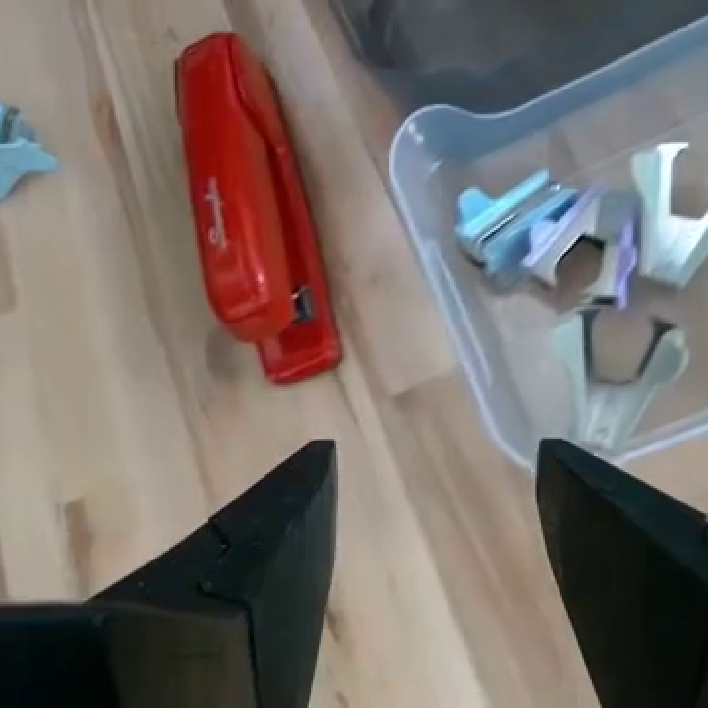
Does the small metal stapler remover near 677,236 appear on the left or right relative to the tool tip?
right
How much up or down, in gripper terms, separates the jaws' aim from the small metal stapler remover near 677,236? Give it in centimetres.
up by 1.1 cm
